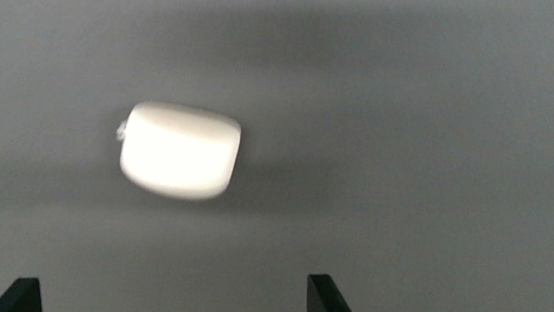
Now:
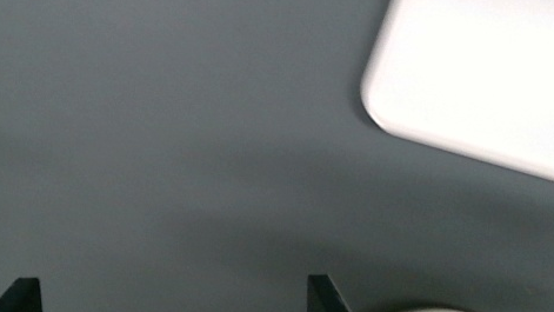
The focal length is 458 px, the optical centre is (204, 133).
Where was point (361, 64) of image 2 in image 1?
out of view
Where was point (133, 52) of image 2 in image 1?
[347, 188]
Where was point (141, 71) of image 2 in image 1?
[361, 208]
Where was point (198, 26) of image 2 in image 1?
[437, 135]
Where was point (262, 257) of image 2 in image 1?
out of view
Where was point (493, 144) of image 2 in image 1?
out of view
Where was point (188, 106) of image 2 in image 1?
[429, 235]
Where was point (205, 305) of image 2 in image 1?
out of view
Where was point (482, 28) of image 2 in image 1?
out of view
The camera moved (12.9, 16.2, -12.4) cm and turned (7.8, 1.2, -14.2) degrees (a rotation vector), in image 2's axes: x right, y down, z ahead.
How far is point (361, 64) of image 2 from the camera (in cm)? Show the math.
Same point in image 1: out of view, so can't triangulate
Estimated depth ≈ 39.3 cm
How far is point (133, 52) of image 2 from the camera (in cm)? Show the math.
Same point in image 1: (347, 188)
Lens distortion: small
Without the rotation = (347, 188) rotated by (-7.8, -1.2, 14.2) degrees = (315, 285)
Shift in y = 285 − 52 = 233 px
Pixels from centre = 285 − 133 = 152 px
Depth = (focal length × move down − pixels from centre × move ahead) / shift = (458 × 16.2 − 152 × (-12.4)) / 233 = (7419.6 − (-1884.8)) / 233 = 9304.4 / 233 = 39.9 cm
